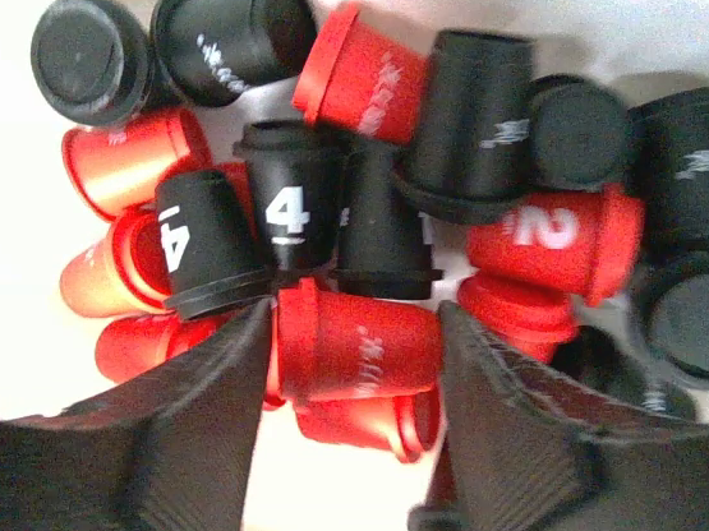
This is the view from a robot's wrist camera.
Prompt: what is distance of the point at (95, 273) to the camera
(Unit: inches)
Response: 6.5 in

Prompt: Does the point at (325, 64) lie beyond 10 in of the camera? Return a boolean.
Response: false

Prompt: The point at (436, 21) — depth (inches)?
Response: 6.0 in

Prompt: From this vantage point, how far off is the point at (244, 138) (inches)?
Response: 5.8 in

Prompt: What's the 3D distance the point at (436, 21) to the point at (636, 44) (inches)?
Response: 2.4 in

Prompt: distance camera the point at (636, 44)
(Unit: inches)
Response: 5.7 in

